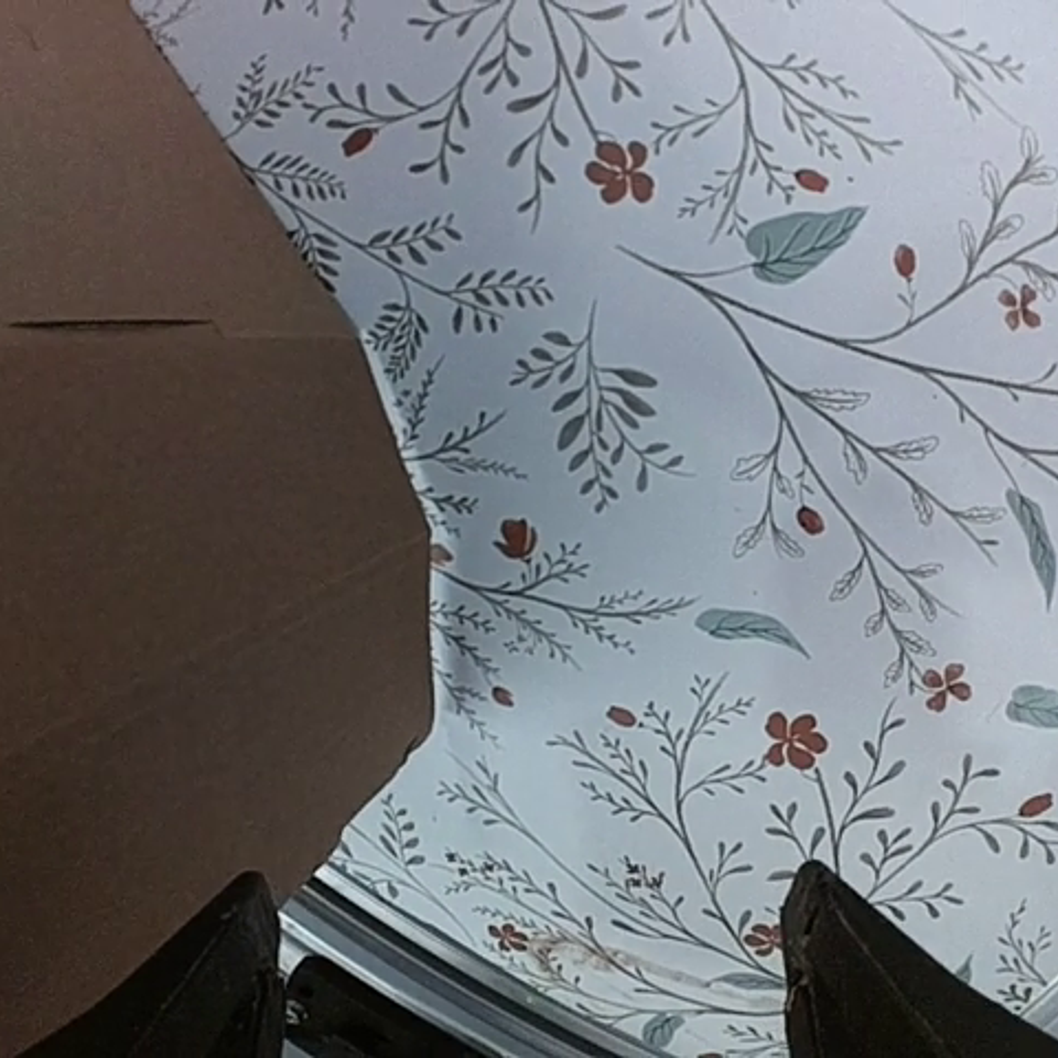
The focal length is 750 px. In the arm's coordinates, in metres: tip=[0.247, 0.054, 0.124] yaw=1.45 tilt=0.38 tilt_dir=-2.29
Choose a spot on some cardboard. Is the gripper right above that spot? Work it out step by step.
Cardboard: at (124, 655)
Where the gripper would land: (661, 624)
Gap right in the picture ≈ -0.066 m
Gap up in the picture ≈ 0.030 m, after correcting for the viewing angle (in raw pixels, the point is below the landing spot)
Picture right, in the arm's axes = (cos(yaw), sin(yaw)) = (cos(1.45), sin(1.45)) = (0.121, 0.993)
Picture up, in the arm's axes = (-sin(yaw), cos(yaw)) = (-0.993, 0.121)
Move = gap right * picture right + gap up * picture up = -0.066 * (0.121, 0.993) + 0.030 * (-0.993, 0.121) = (-0.038, -0.062) m
New position = tip + move = (0.247, 0.054) + (-0.038, -0.062) = (0.209, -0.008) m
Length of the move = sqrt((-0.038)^2 + (-0.062)^2) = 0.073 m
Lined up (within 0.02 m)? 0.073 >= 0.02, so no
